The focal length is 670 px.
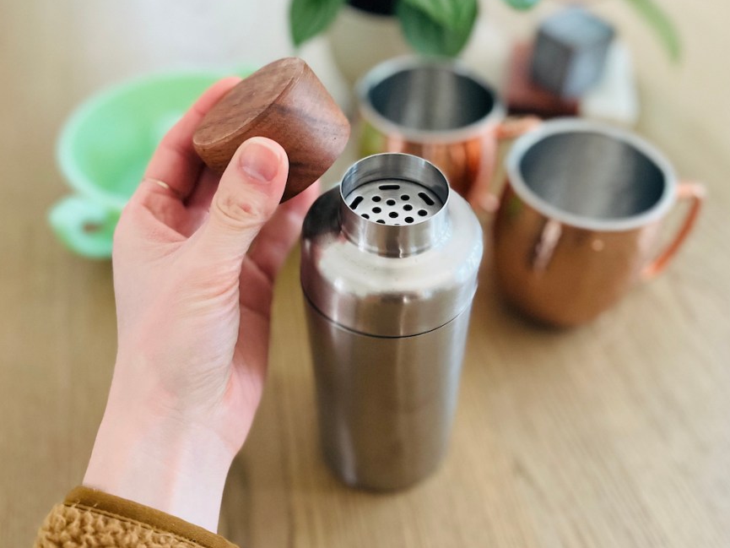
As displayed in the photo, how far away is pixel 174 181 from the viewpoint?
527 mm

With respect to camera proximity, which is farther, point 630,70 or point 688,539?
point 630,70

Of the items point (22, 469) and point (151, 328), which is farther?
point (22, 469)

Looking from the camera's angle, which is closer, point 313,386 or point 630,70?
point 313,386

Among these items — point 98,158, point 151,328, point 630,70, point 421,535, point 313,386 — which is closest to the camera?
point 151,328

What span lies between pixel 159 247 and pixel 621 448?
0.40 m

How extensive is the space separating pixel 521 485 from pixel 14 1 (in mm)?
1038

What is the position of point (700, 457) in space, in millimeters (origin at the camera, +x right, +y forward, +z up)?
(275, 551, -151)

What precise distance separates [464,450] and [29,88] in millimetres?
724

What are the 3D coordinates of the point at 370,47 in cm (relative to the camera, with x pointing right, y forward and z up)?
(1, 77, 26)

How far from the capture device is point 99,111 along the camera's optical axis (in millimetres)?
708

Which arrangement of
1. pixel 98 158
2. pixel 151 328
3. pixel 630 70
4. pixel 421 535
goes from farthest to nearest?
1. pixel 630 70
2. pixel 98 158
3. pixel 421 535
4. pixel 151 328

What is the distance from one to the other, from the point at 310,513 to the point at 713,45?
87cm

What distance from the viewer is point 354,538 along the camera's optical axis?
504mm

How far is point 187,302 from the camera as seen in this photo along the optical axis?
0.42 m

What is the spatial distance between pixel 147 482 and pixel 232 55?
0.67 meters

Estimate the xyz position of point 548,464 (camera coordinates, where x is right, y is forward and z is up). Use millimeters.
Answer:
(149, 548, -156)

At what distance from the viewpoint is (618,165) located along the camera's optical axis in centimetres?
63

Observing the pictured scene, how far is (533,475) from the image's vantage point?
54 cm

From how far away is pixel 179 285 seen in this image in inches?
16.4

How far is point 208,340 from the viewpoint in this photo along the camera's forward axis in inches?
16.9

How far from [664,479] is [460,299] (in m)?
0.27

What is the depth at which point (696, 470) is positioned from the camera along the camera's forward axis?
1.78 ft
